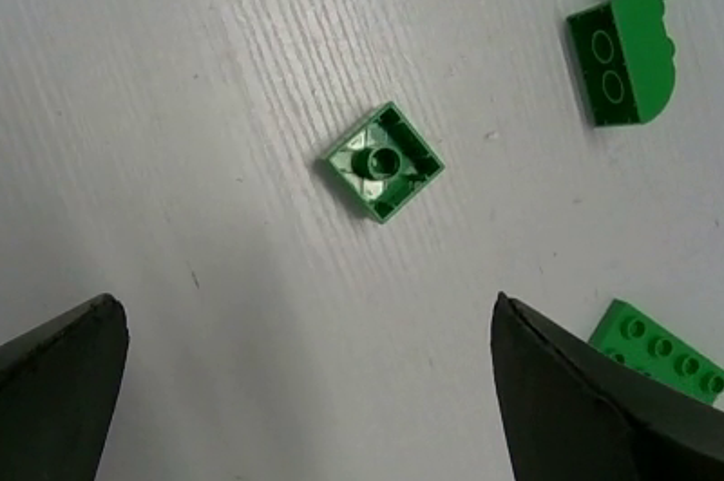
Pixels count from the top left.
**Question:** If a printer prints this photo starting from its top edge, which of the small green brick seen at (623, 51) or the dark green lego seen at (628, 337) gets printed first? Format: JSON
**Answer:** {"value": "the small green brick"}

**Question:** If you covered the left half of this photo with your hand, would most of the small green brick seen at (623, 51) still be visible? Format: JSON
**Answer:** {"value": "yes"}

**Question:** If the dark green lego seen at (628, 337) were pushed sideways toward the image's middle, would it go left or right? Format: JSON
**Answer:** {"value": "left"}

